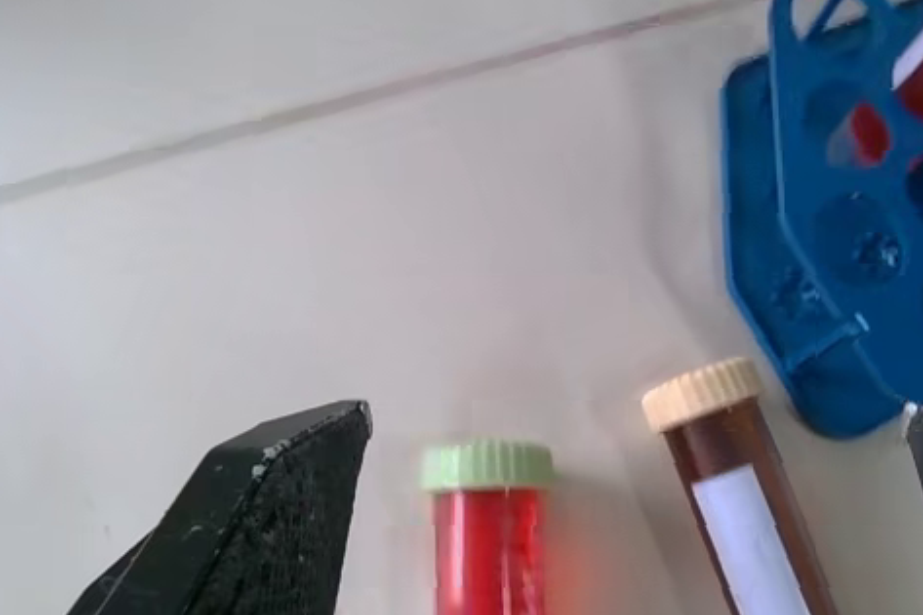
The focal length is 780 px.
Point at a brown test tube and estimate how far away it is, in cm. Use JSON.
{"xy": [707, 412], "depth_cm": 21.0}
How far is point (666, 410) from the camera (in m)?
0.21
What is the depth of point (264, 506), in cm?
7.1
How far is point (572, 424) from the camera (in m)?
0.24
